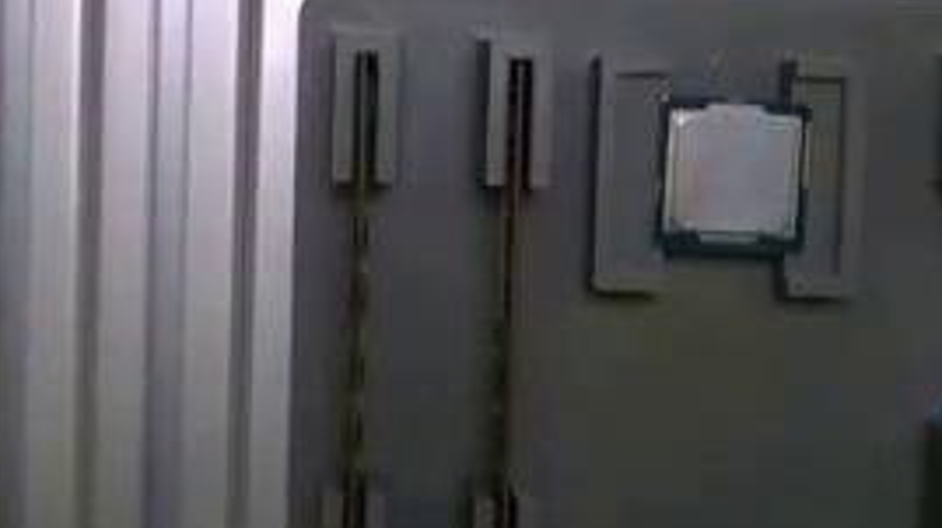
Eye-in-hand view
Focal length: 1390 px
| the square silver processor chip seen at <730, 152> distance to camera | 33.1 cm |
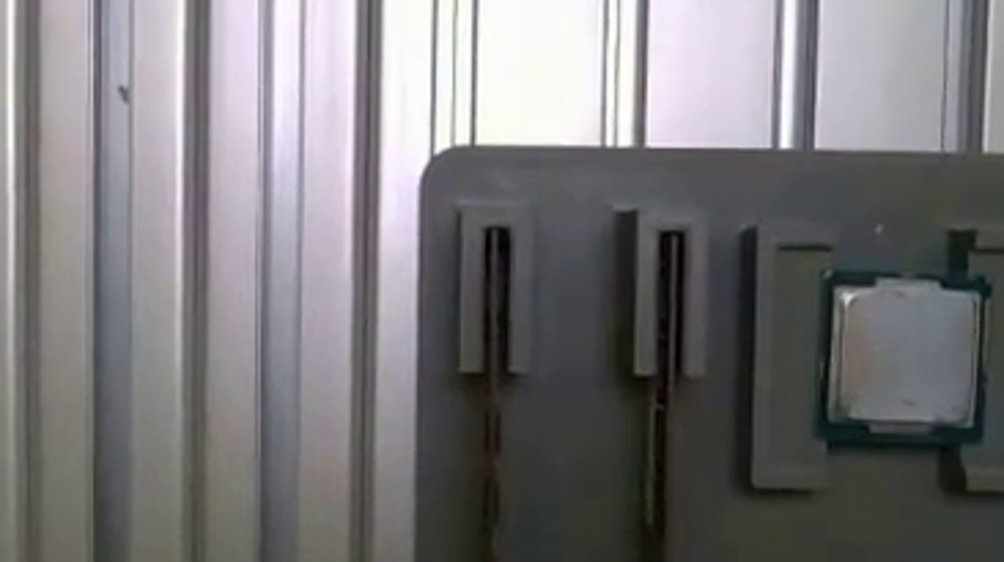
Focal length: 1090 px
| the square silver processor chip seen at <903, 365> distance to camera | 23.2 cm |
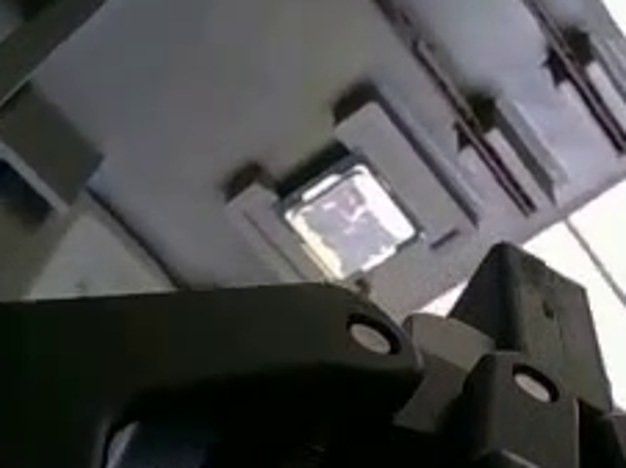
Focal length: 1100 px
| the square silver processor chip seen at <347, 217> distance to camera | 35.9 cm |
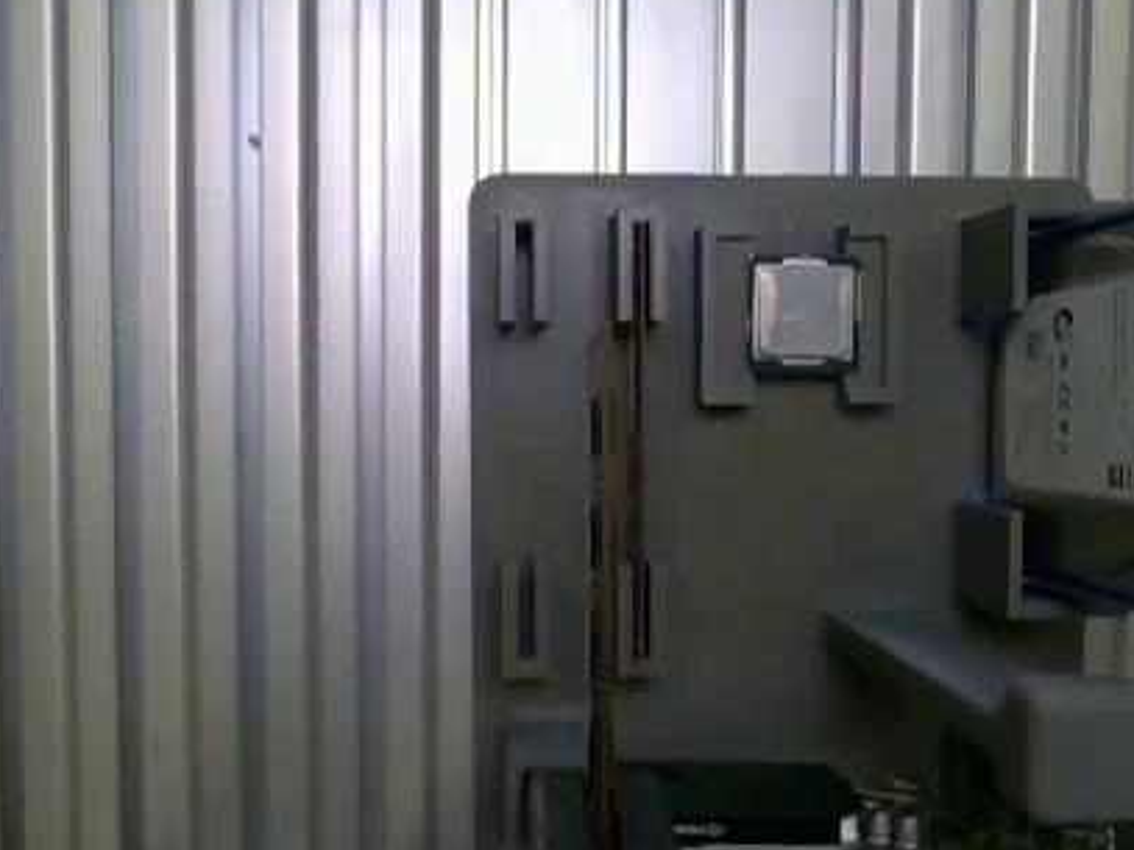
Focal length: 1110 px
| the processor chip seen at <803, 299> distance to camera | 34.6 cm |
